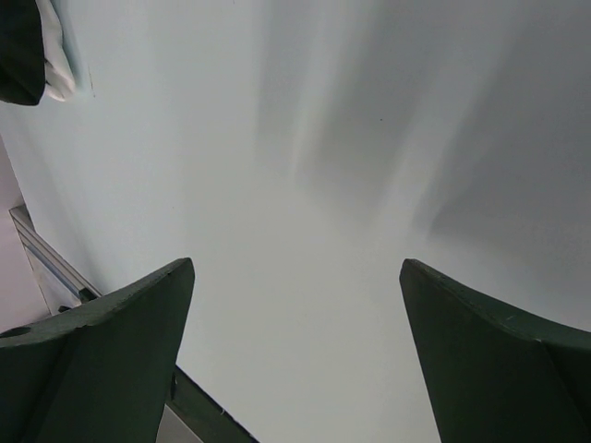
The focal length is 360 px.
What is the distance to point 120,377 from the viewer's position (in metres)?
0.09

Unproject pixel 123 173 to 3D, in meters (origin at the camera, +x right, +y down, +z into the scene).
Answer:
(-0.150, -0.042, 0.306)

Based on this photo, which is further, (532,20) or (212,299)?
(212,299)

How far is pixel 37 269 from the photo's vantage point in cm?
62.9

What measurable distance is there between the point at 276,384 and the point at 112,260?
0.24 m

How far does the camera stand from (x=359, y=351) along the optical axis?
22.4cm

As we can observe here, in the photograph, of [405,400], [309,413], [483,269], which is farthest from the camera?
[309,413]

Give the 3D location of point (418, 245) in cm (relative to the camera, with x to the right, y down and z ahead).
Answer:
(5.7, 1.1, 17.1)

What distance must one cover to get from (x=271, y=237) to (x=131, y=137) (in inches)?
5.57

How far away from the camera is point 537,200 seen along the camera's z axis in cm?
13.5

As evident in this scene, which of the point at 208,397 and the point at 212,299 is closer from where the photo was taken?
the point at 212,299

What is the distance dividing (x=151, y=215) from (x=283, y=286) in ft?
0.46

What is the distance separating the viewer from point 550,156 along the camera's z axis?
0.417ft

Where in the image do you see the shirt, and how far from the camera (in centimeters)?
(23, 46), 24.0 centimeters

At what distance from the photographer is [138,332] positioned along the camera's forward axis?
0.10m

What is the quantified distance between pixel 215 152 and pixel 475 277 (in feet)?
0.53

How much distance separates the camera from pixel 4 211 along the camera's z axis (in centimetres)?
56.9

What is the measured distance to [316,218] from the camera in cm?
20.1
